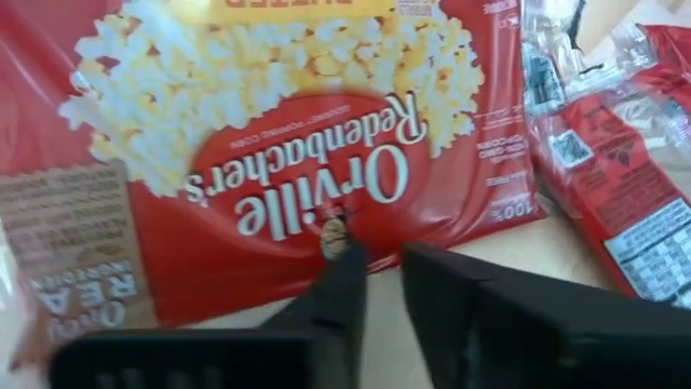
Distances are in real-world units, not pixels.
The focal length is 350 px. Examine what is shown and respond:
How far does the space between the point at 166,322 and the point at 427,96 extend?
0.300 ft

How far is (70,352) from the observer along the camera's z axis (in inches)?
1.48

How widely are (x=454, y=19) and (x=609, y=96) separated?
0.245 ft

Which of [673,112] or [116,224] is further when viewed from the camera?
[673,112]

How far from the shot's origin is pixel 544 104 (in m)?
0.12

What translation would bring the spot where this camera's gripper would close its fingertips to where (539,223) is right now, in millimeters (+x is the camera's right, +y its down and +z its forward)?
(51, -11, 2)

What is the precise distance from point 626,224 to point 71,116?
0.553 ft

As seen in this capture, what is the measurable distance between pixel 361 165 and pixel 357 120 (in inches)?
0.47

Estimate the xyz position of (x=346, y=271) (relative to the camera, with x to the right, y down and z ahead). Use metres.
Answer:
(-0.001, 0.017, 0.081)

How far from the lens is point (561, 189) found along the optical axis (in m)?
0.12

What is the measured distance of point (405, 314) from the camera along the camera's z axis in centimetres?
9.7

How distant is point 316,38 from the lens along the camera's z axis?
3.41 inches

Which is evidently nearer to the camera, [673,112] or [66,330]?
[66,330]

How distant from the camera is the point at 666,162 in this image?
12.3 centimetres

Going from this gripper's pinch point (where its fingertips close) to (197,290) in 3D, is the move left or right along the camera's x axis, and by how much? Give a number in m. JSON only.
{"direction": "left", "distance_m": 0.050}

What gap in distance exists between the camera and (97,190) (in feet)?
0.29

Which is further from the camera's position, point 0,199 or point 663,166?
point 663,166

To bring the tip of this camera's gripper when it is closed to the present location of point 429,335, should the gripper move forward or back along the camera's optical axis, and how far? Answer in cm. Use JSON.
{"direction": "back", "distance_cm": 3.2}

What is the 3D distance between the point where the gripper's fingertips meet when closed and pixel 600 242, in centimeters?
7.4

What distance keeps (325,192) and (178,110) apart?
44 mm

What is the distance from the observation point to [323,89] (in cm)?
8.9

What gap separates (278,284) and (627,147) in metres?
0.12

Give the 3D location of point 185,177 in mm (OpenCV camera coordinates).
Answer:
(-43, -5, 92)

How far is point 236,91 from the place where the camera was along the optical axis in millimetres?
87

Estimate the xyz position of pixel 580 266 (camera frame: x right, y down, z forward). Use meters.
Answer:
(0.076, 0.022, 0.113)
